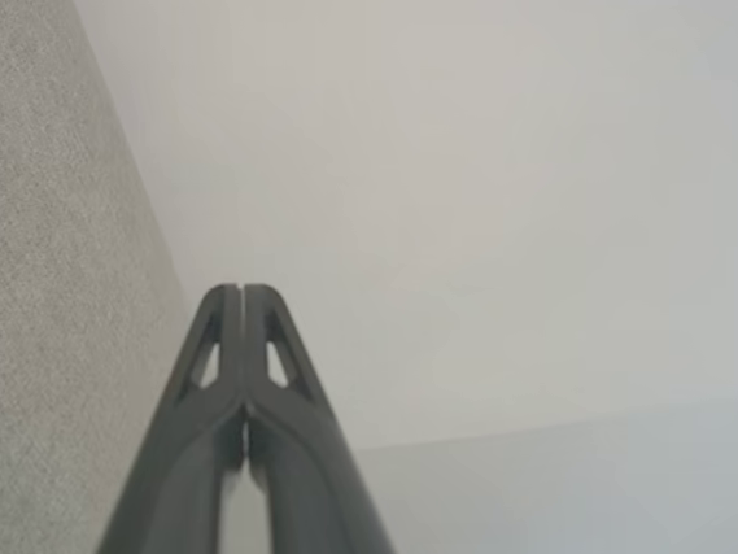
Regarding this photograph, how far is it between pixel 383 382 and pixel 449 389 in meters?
0.083

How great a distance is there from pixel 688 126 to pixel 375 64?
29.3cm

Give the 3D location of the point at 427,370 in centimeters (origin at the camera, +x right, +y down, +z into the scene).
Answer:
(6.8, 11.1, 82.3)

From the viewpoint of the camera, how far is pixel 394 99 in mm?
601

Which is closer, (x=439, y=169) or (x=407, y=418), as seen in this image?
(x=439, y=169)

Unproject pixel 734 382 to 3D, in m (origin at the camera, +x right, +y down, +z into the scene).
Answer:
(0.427, 0.120, 0.850)

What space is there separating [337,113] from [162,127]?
17.4cm

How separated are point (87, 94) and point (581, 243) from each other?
537mm

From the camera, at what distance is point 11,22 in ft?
0.870

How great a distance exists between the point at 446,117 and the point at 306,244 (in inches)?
7.97

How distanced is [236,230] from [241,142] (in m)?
0.107

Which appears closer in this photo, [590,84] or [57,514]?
[57,514]

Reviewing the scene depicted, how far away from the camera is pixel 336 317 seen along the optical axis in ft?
2.509

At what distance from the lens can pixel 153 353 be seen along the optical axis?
14.98 inches

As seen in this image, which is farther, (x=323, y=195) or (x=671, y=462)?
(x=671, y=462)

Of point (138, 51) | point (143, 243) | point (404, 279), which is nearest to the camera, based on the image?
point (143, 243)

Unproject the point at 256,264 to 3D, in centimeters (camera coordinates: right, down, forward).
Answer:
(-12.6, -1.5, 71.2)

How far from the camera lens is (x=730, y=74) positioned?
59.1cm

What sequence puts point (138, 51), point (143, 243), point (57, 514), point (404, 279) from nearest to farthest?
point (57, 514) → point (143, 243) → point (138, 51) → point (404, 279)

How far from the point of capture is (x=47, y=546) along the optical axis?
241mm

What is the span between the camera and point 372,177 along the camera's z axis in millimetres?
653

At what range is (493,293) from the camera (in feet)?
2.474

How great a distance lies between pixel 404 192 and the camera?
666mm
